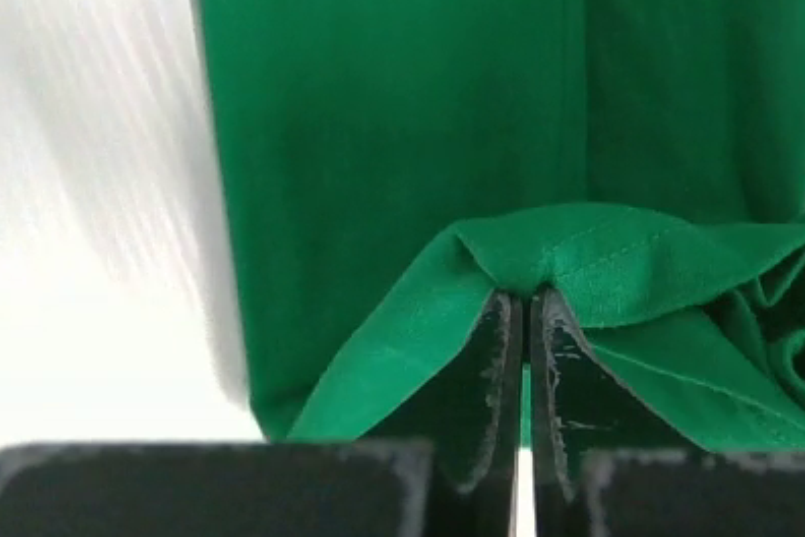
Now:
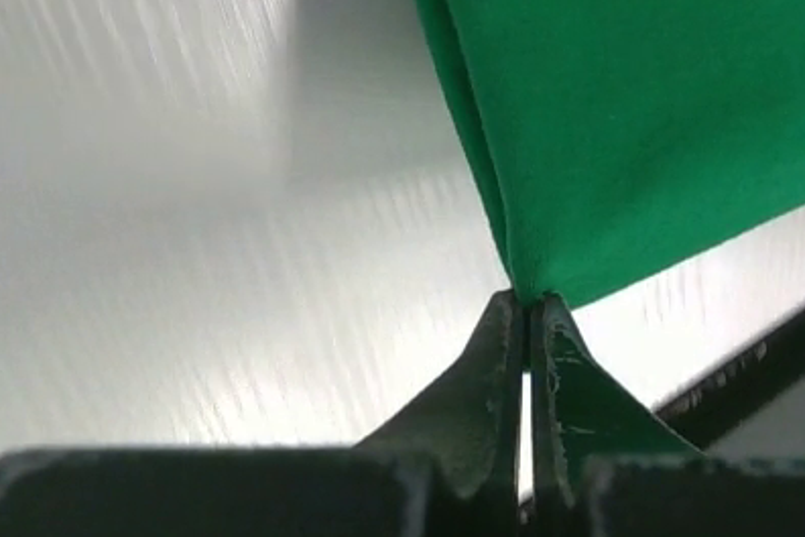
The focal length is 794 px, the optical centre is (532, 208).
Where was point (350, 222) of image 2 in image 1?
hidden
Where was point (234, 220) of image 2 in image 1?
hidden
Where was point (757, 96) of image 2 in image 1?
hidden
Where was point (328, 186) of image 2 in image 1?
hidden
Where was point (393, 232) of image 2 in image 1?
hidden
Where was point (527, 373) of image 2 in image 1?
on the gripper
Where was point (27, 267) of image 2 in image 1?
out of view
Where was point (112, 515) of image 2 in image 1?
on the gripper
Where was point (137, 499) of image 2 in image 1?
on the gripper
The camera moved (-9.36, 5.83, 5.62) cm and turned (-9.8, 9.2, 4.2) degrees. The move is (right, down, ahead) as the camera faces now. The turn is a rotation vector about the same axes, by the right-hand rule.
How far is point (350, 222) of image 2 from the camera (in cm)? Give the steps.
Same point in image 1: hidden, so can't triangulate
Depth by eye ≈ 17.4 cm
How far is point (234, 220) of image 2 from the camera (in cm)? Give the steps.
Same point in image 1: hidden, so can't triangulate
Depth by eye ≈ 15.8 cm
